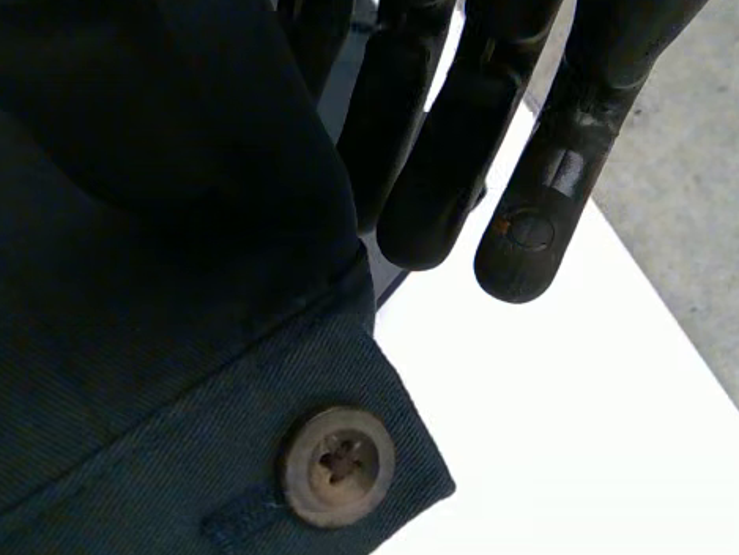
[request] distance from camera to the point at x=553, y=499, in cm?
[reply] 41.5 centimeters.
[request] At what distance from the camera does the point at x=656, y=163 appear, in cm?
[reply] 60.2 centimeters.
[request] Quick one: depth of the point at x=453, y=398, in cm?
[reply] 39.1 centimeters.
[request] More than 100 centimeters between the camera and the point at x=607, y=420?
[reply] No.
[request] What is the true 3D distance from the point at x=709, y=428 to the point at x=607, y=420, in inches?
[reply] 5.9 inches.
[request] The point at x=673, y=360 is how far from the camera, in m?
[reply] 0.573 meters.
